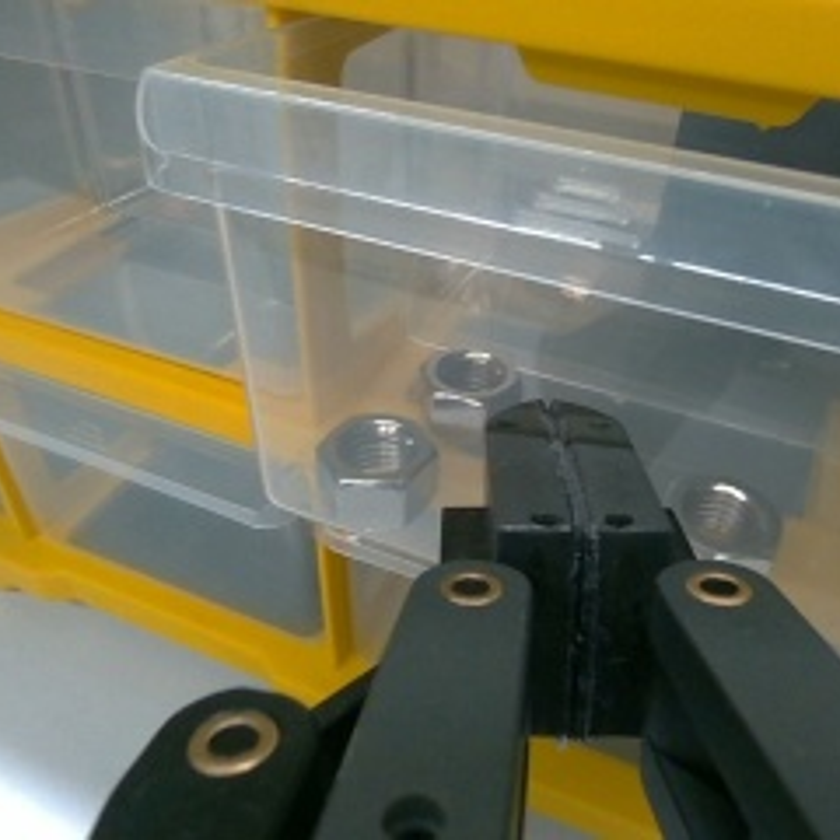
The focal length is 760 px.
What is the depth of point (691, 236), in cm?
9.3
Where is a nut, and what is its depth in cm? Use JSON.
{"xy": [376, 453], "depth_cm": 13.0}
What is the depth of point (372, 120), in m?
0.099
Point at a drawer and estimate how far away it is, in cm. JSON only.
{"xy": [92, 446], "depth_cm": 19.2}
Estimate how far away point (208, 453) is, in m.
0.182
